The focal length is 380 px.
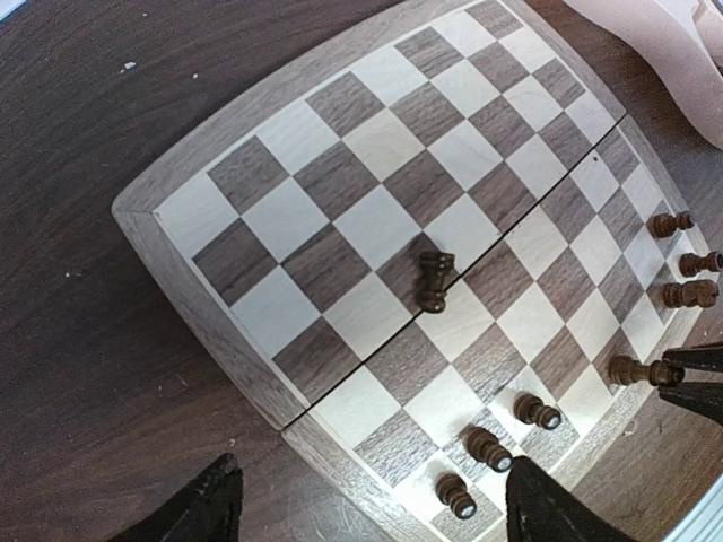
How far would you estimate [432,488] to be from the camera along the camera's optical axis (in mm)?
170

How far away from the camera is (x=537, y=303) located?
0.183 meters

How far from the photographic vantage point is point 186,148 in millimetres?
169

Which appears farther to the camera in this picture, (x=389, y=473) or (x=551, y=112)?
(x=551, y=112)

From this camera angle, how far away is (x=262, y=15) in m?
0.204

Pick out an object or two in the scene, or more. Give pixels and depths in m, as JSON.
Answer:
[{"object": "board", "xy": [373, 226], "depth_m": 0.176}]

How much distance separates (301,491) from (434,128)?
20.8cm

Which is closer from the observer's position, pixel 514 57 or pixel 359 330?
pixel 359 330

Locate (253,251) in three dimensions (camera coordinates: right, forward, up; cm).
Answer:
(-5.4, 16.9, 1.4)

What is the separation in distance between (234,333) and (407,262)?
3.39 inches

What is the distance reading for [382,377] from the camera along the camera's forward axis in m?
0.171

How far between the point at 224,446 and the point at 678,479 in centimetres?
34.7

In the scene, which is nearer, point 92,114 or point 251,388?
point 251,388

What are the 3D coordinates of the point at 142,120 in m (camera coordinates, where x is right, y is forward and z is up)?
(-0.141, 0.190, 0.099)

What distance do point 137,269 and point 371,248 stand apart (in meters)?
0.131

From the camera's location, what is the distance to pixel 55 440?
168mm

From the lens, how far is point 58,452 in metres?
0.168

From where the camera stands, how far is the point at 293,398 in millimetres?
165
